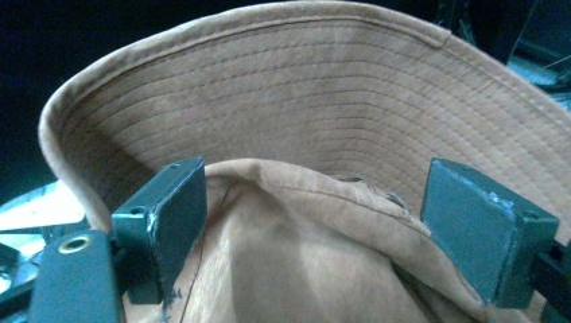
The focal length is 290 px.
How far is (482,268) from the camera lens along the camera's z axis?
7.4 cm

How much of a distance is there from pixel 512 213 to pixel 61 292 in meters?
0.09

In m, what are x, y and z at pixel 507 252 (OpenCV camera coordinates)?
(0.051, 0.021, 0.066)

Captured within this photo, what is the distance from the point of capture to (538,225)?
63 mm

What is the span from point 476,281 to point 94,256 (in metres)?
0.09

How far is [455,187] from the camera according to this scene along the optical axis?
8.3cm

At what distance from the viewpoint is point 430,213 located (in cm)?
9.5

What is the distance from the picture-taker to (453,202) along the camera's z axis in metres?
0.08

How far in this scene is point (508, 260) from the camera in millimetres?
66

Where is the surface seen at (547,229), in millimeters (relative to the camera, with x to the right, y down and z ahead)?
(57, 15, 63)

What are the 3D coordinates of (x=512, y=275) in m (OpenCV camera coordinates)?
(0.052, 0.026, 0.067)

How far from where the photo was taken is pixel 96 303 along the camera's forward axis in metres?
0.05

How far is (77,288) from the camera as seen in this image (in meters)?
0.05

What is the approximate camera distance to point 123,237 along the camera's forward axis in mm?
65
